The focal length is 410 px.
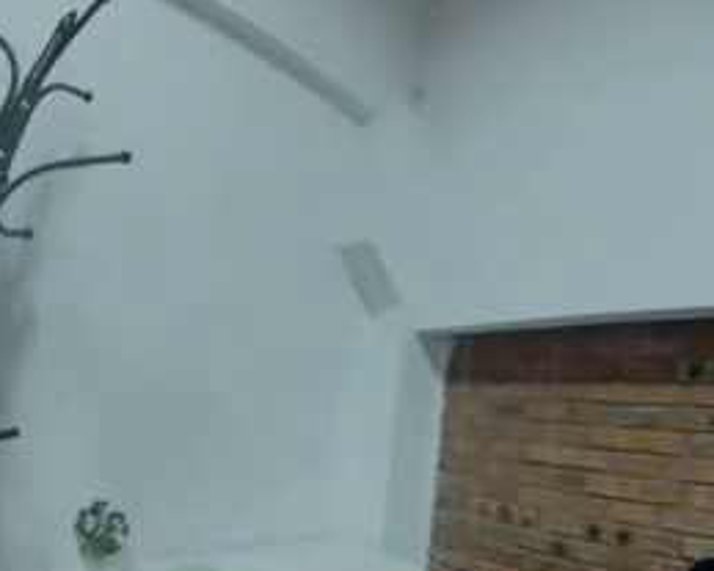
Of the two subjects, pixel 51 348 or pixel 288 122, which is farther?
pixel 288 122

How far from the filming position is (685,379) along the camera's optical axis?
2.542 feet

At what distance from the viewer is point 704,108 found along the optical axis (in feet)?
2.673

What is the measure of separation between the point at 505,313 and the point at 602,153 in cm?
48.9

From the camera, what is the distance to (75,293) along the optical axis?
80.0cm

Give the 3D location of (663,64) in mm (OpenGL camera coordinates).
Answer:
(774, 630, -924)

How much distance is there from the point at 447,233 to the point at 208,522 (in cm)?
104.1

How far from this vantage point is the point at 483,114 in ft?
4.359

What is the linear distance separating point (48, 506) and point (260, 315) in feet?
2.154

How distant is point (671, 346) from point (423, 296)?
698 mm

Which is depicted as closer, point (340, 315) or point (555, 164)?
point (555, 164)

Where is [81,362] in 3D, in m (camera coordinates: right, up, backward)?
(-0.567, -0.133, -0.775)

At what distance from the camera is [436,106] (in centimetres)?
151.5

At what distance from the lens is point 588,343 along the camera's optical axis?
0.984m

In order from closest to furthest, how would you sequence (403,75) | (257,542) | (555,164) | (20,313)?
(20,313) → (257,542) → (555,164) → (403,75)

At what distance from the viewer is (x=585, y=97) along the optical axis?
1.069 meters

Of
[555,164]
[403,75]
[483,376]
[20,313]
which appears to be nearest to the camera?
[20,313]

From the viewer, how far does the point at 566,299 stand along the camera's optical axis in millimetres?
930

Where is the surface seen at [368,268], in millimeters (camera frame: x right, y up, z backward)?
(33, 51, -1261)

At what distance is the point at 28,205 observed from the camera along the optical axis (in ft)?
2.512

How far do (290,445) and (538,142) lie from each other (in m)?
1.095

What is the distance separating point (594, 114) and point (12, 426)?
5.009 ft
